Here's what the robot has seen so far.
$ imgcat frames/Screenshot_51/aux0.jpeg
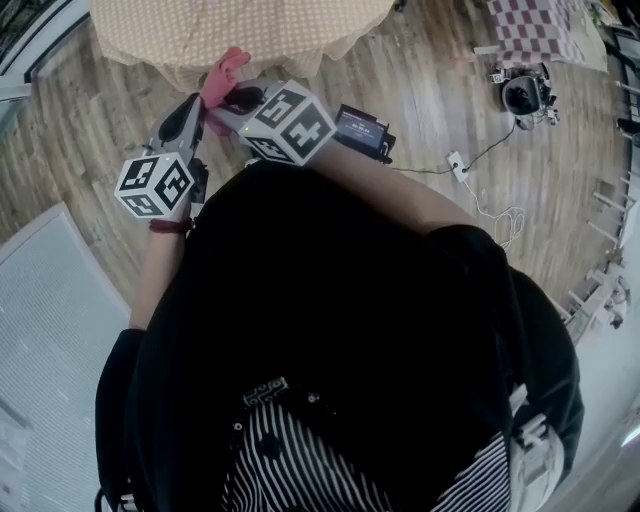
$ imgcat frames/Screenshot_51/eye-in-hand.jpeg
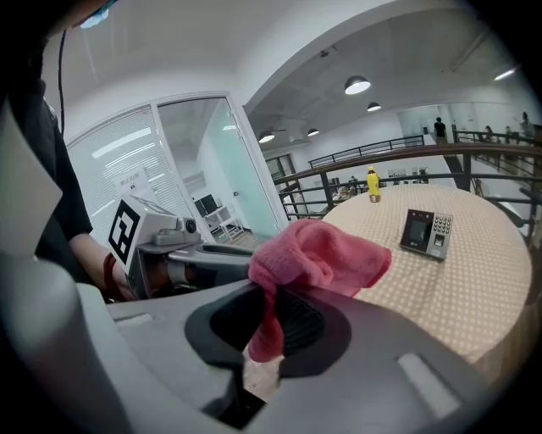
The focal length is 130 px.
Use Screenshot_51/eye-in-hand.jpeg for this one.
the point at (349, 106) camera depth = 4.06 m.
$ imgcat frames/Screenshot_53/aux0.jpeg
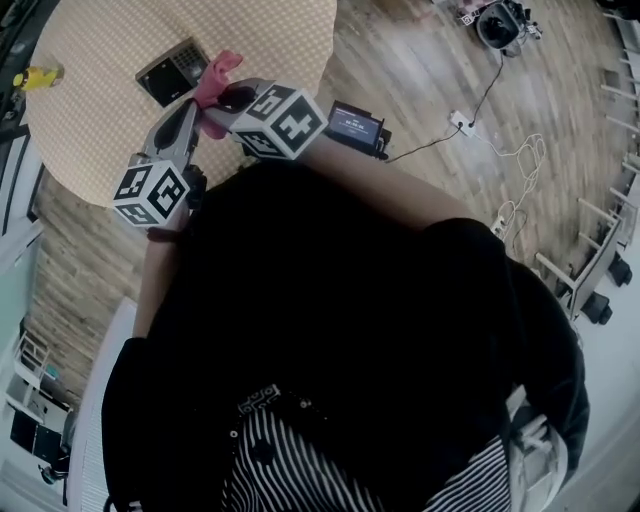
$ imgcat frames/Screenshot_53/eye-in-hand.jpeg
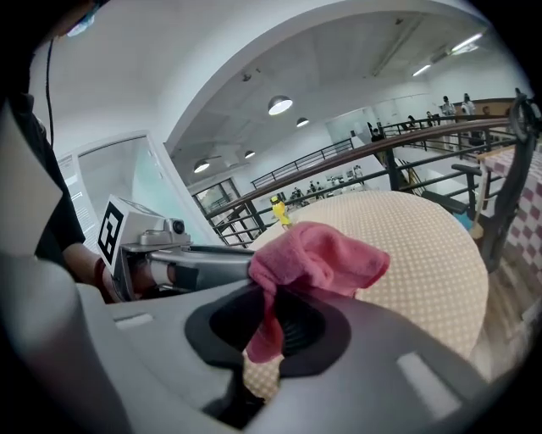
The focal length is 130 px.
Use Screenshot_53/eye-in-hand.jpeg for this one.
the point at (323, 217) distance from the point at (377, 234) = 0.32 m.
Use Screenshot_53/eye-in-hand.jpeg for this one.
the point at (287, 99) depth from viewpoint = 2.02 m.
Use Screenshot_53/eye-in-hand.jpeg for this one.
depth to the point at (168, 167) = 1.38 m.
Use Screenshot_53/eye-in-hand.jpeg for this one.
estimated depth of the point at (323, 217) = 0.70 m.
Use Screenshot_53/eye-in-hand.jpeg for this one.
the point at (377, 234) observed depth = 0.40 m.
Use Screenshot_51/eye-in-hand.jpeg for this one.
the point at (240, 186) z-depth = 2.30 m.
